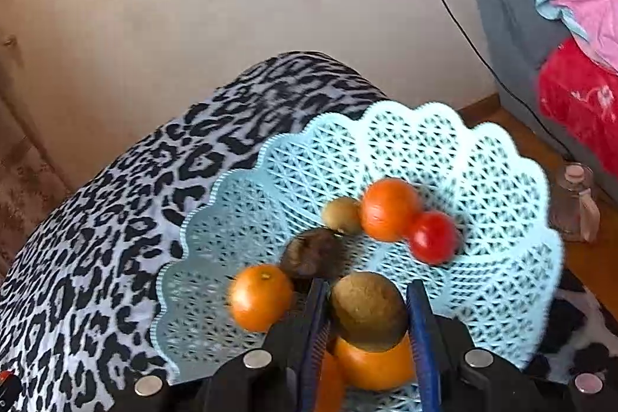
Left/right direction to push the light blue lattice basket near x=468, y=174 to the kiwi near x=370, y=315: left.
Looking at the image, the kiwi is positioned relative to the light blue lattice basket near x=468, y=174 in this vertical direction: down.
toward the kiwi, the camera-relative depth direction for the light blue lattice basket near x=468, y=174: closer
